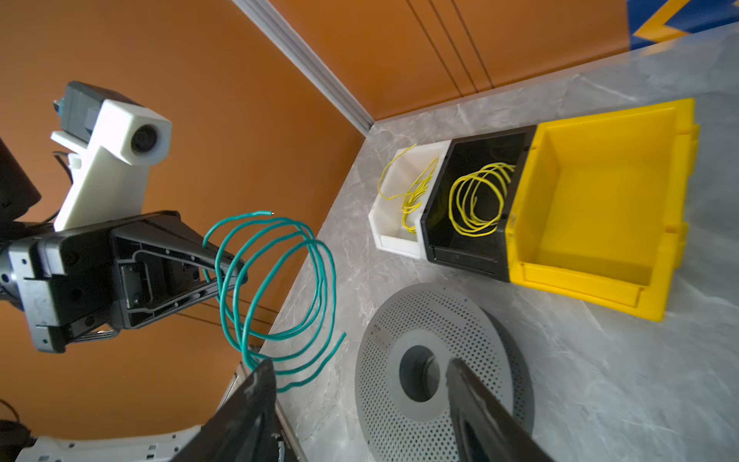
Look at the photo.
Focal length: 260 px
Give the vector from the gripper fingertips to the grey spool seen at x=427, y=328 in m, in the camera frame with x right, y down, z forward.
(0.082, 0.069, 0.221)
